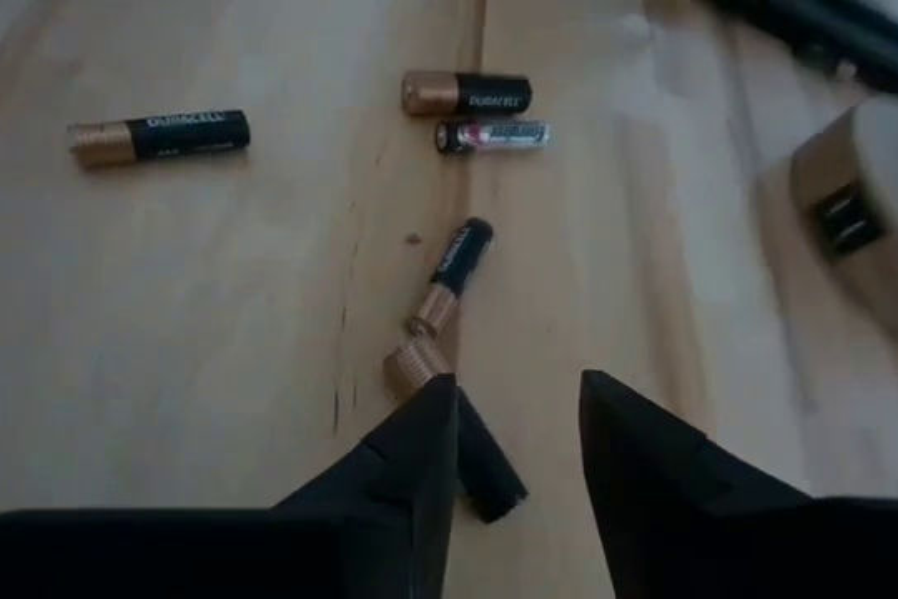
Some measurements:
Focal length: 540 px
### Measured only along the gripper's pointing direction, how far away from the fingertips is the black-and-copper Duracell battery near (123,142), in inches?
2.0 in

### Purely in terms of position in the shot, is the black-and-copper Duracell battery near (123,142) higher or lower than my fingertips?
higher

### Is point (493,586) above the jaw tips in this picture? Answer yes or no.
no

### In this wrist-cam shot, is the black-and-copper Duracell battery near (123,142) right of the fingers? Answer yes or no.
no

